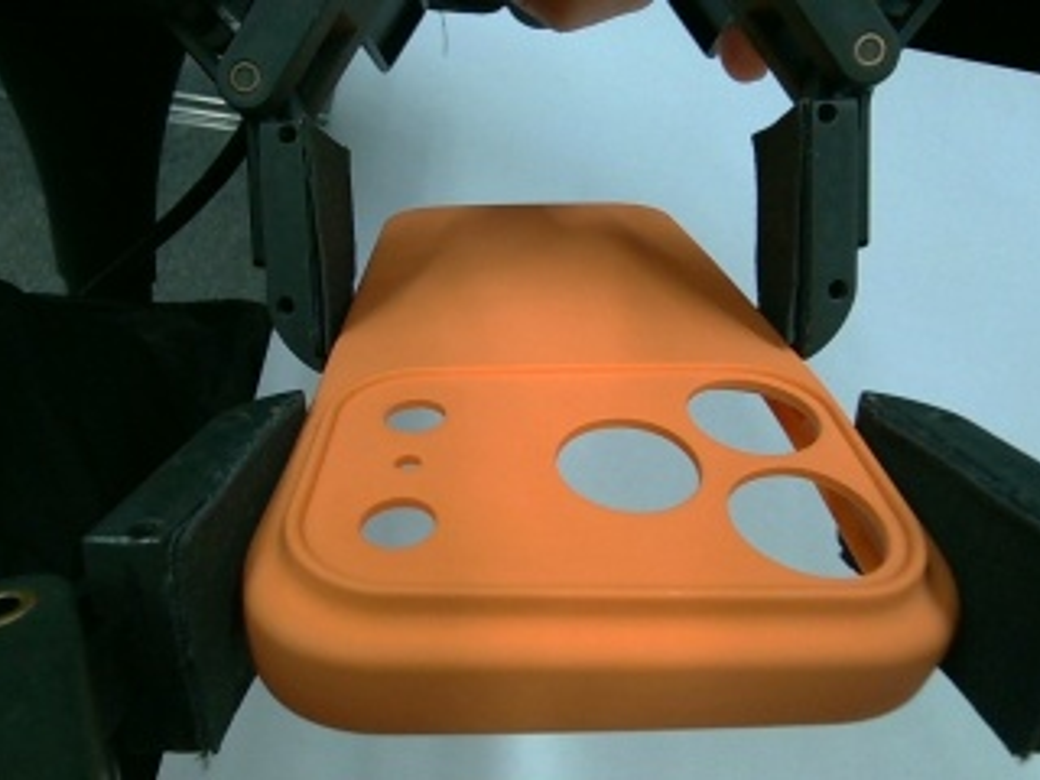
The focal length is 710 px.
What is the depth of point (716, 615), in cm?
6.3
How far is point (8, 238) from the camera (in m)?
1.01
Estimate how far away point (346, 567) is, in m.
0.06
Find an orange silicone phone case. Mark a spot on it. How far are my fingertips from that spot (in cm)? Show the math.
Where the fingertips would meet: pixel (574, 430), depth ≈ 11.2 cm
Orange silicone phone case: pixel (550, 612), depth ≈ 6.2 cm
Ahead = object depth - fingertip depth = 6.2 - 11.2 = -5.0 cm
Right of the fingertips ≈ -0.6 cm
Down from the fingertips ≈ 1.3 cm
Total distance = √(ahead² + right² + down²) = √((-5.0)² + (-0.6)² + 1.3²) = 5.2 cm
